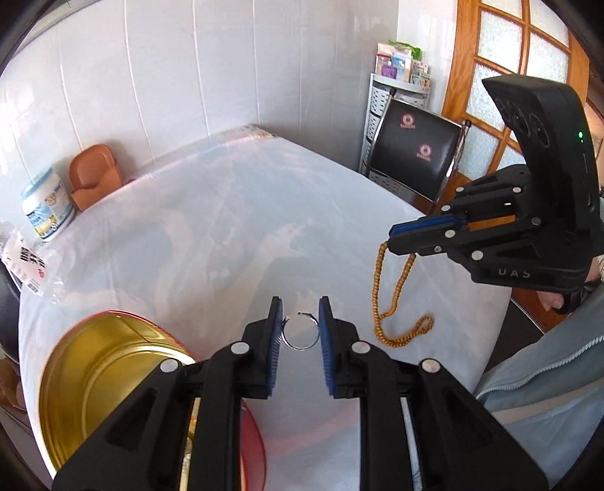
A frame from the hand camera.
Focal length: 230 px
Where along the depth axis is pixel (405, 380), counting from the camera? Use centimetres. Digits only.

6.4

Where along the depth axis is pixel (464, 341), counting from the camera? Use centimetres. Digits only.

23.4

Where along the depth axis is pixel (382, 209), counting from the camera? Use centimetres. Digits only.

40.5

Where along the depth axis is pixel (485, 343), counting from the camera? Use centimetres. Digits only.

22.6

